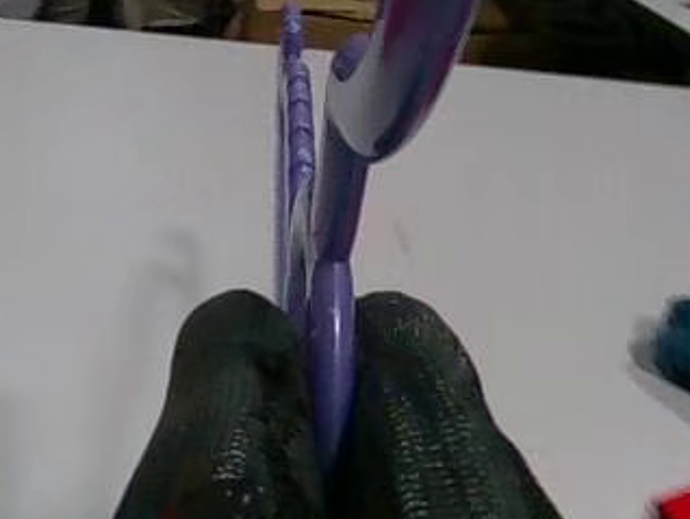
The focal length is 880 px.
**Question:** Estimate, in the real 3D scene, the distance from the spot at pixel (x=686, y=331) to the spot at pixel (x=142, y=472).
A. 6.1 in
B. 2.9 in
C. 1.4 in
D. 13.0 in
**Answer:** D

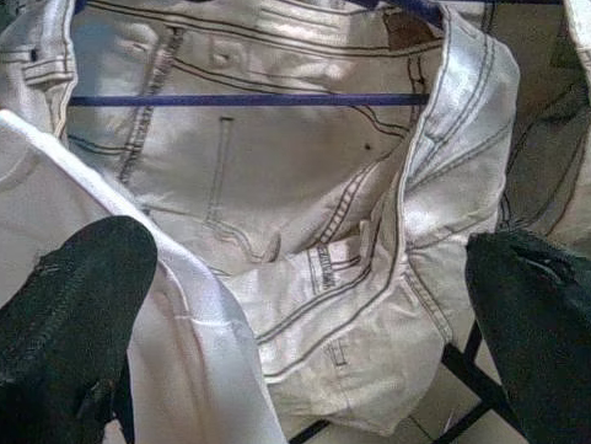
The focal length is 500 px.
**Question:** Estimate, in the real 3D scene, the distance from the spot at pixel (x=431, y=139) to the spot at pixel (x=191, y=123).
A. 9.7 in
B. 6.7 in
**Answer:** B

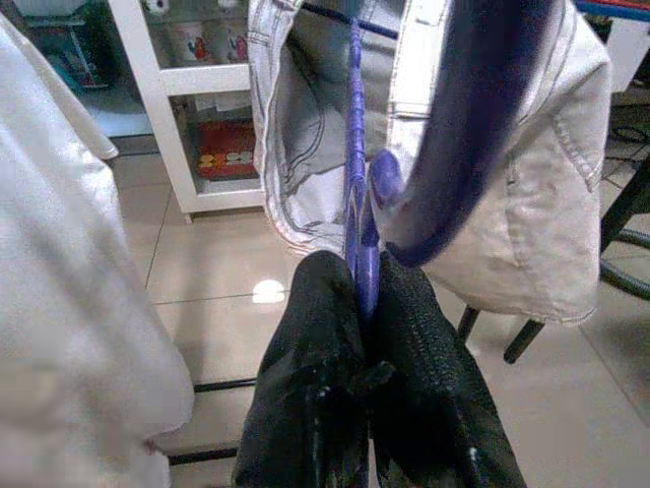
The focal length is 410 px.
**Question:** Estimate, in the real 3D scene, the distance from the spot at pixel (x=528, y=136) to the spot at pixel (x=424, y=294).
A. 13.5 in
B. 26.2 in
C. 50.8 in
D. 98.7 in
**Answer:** A

